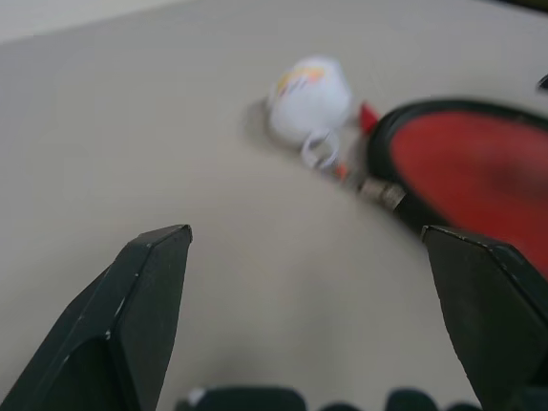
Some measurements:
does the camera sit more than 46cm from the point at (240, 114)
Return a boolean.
false
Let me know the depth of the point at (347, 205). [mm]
220mm
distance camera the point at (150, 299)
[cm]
7.1cm
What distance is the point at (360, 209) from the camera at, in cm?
21.7cm
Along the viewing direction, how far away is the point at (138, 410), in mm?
66mm
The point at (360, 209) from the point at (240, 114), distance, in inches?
4.8in
